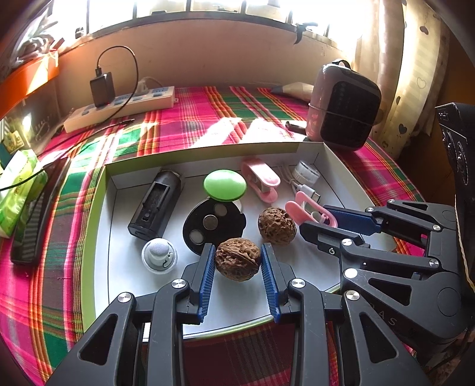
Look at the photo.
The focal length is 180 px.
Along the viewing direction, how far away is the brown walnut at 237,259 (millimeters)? around 105 mm
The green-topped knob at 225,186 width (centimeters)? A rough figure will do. around 3 cm
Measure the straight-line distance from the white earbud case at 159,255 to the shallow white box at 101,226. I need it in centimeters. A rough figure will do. around 7 cm
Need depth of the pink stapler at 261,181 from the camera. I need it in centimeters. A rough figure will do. around 16 cm
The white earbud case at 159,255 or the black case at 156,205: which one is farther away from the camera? the black case
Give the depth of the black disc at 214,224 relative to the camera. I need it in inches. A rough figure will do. around 5 in
